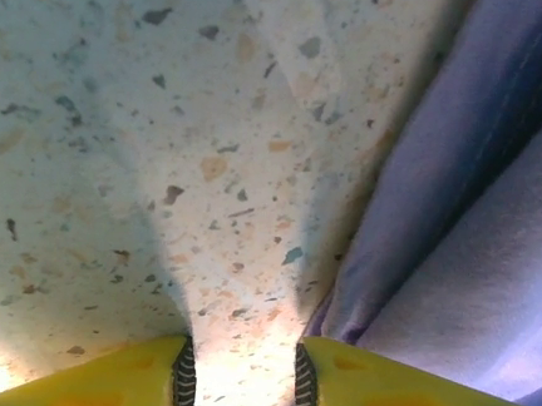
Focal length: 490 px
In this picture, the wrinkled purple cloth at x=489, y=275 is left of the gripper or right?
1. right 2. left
1. right
